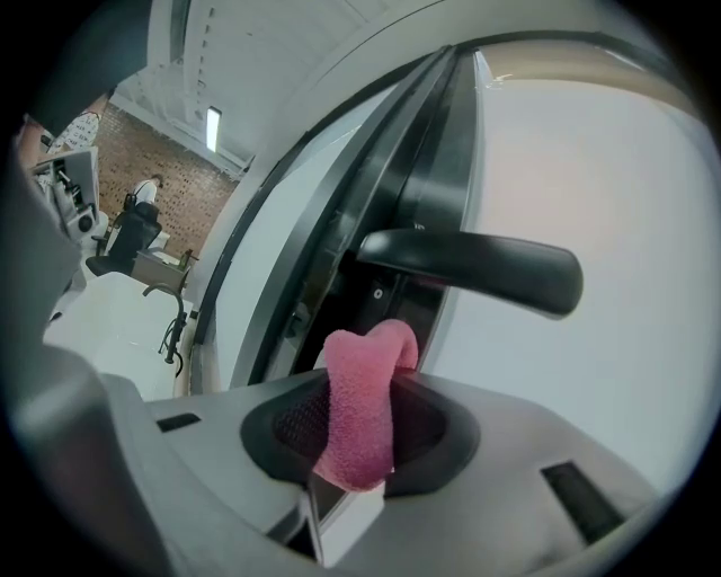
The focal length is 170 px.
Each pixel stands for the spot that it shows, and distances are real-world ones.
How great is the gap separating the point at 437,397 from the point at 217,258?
248.1cm

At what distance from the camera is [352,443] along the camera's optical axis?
78 mm

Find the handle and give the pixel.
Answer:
[486, 265]

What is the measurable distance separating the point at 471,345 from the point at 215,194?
3.725 metres

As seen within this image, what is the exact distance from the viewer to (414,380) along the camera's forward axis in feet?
0.272

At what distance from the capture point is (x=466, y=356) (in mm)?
88

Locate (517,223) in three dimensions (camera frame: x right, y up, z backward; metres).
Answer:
(0.110, 0.044, -0.093)

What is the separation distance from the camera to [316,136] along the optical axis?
1.312 m

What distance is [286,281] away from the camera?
14.8 cm

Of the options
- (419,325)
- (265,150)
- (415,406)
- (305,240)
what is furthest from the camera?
(265,150)

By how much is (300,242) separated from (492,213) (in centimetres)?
17.1

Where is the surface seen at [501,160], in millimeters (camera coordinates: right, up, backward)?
(132, 118, -112)

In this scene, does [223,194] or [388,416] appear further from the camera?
[223,194]

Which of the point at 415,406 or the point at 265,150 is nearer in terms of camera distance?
the point at 415,406

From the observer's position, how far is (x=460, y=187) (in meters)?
0.128

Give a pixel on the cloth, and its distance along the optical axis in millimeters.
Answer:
(367,396), 87 millimeters

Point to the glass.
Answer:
(608, 168)

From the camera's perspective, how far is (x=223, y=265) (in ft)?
3.979

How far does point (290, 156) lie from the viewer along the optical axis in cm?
132.8

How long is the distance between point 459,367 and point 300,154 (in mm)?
1901
